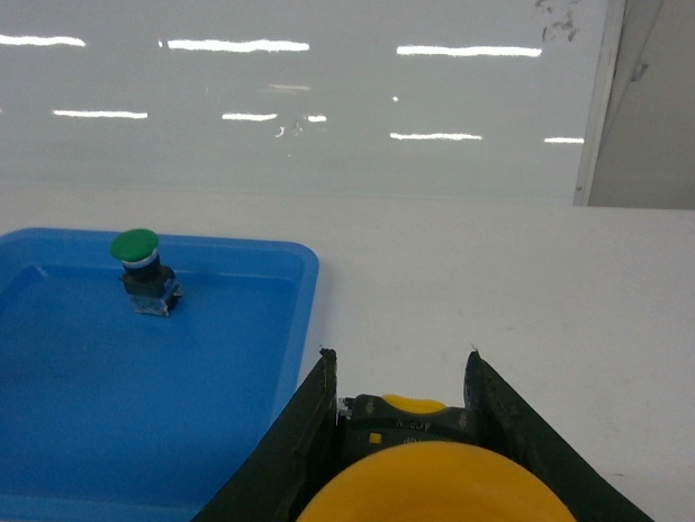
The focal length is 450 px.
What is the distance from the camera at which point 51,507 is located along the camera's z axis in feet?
0.885

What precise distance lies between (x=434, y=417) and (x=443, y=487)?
0.025m

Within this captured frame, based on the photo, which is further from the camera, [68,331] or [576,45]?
[576,45]

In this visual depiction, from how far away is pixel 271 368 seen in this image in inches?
14.74

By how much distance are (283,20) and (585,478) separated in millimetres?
558

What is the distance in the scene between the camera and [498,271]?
0.470 metres

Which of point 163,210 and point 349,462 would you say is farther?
point 163,210

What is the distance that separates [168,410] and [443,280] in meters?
0.277

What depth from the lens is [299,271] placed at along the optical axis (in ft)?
1.435

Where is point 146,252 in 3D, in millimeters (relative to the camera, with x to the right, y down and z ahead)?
(-163, -7, 371)

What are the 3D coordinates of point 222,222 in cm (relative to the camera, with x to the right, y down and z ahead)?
(-14.6, -4.5, 53.3)

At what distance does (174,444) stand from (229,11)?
457mm

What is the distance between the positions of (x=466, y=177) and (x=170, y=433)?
0.442 meters

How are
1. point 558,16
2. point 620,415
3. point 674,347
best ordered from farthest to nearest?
point 558,16 → point 674,347 → point 620,415

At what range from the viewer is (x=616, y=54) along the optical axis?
1.729 feet

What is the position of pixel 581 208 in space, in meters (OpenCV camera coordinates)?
(0.296, -0.066, 0.559)

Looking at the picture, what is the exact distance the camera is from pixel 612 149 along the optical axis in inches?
22.63

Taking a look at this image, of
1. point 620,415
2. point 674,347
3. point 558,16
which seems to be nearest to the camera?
point 620,415

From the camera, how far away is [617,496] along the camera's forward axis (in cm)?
6.2

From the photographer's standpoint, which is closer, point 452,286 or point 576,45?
point 452,286

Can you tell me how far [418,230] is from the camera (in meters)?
0.521

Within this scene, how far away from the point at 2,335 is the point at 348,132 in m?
0.412

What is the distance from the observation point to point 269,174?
586 millimetres
